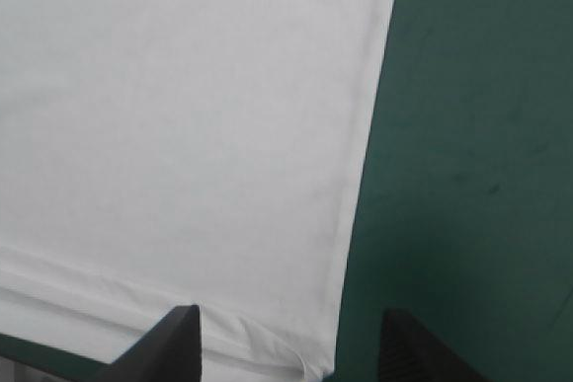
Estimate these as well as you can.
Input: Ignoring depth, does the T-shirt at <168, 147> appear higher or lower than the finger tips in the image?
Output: higher
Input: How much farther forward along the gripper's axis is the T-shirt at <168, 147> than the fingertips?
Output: 20 cm
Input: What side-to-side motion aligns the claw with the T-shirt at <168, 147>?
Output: left: 8 cm
